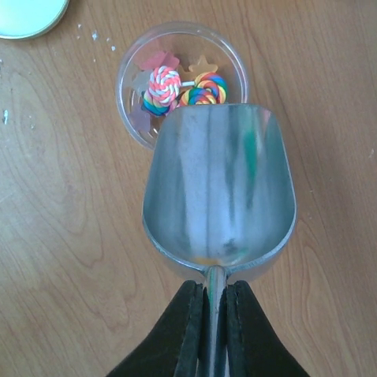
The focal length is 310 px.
I'm wondering how far the spot at (x=236, y=122) is from the silver scoop at (x=220, y=189). Measure in centimeters.
3.8 cm
Is the silver scoop at (x=220, y=189) at less than 30 cm from the camera? True or false?
True
How distant is the spot at (x=291, y=146) from the spot at (x=349, y=115), in centimeters?
6.0 cm
The spot at (x=349, y=115) — depth, in centimeters?
26.3 cm
whats closer to the camera the spot at (x=236, y=122) or the spot at (x=223, y=58)
The spot at (x=236, y=122)
In the actual world, the spot at (x=297, y=146) is how far from the spot at (x=141, y=162), in centimeters?
13.4 cm
distance camera the spot at (x=349, y=79)
Measure in centimeters.
25.8 cm
How far is the spot at (x=141, y=162) from me, looking through this camera, in centimeters?
25.3 cm
